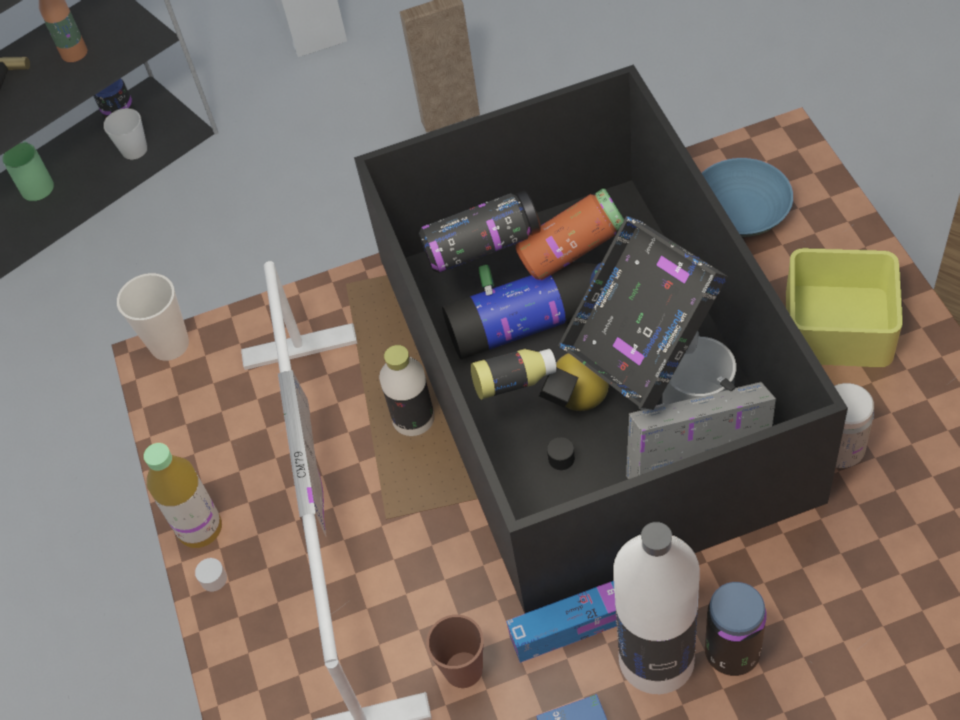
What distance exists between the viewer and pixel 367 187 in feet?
5.819

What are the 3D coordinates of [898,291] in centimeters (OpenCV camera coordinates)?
(54.1, -8.8, 176.6)

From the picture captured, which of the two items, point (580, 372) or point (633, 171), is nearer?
point (580, 372)

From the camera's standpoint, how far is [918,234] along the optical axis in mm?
2933

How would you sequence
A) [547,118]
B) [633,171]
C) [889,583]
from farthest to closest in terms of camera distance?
[633,171] > [547,118] > [889,583]

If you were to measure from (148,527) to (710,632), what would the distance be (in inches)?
59.66

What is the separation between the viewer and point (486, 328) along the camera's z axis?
1.817 m

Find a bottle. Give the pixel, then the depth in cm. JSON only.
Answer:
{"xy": [656, 610], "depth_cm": 138.6}

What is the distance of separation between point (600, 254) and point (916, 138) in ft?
4.739

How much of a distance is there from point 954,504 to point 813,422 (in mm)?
288

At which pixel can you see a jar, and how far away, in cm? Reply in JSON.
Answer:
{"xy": [735, 628], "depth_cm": 147.7}

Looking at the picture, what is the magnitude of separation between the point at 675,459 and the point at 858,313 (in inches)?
15.10

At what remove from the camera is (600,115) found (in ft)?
6.198

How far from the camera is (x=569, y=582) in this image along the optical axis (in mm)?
1614

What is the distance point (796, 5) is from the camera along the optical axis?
132.79 inches

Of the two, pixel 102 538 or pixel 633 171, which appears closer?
pixel 633 171

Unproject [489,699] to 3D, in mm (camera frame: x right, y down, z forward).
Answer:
(11, 396, 1594)

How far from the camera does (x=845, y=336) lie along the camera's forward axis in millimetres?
1748

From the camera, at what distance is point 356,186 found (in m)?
3.186
